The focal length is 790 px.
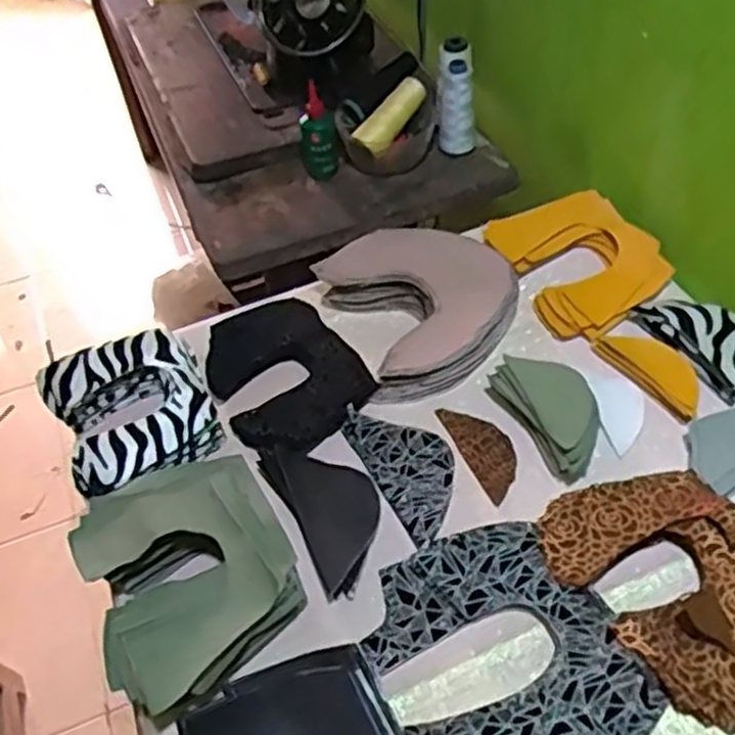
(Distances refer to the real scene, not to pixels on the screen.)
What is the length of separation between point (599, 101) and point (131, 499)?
2.055ft

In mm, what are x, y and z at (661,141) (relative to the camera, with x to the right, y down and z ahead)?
(286, -220, 768)

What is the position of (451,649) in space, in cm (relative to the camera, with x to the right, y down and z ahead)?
(6.1, 20.6, 57.8)

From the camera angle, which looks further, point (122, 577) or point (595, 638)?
point (122, 577)

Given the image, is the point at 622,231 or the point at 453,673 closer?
the point at 453,673

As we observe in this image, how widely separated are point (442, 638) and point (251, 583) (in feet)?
0.477

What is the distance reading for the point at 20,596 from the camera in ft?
4.706

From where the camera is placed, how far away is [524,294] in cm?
80.9

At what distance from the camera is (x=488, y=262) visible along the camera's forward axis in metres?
0.774

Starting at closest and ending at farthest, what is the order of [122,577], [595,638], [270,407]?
[595,638]
[122,577]
[270,407]

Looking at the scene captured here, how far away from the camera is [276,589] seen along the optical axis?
563mm

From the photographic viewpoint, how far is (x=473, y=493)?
653 millimetres

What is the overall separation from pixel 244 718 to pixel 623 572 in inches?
11.87

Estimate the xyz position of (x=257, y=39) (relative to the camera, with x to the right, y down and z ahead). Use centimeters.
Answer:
(-17.2, -51.0, 121.2)

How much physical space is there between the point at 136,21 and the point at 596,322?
37.63 inches

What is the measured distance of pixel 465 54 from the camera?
3.046ft

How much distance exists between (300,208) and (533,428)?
42.4 cm

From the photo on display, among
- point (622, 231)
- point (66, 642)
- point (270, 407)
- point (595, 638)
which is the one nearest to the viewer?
point (595, 638)

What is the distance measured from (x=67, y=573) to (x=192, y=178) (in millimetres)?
852

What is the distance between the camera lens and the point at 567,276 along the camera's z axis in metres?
0.830

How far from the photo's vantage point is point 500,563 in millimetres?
600

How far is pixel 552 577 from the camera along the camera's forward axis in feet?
1.929

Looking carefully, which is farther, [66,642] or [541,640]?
[66,642]
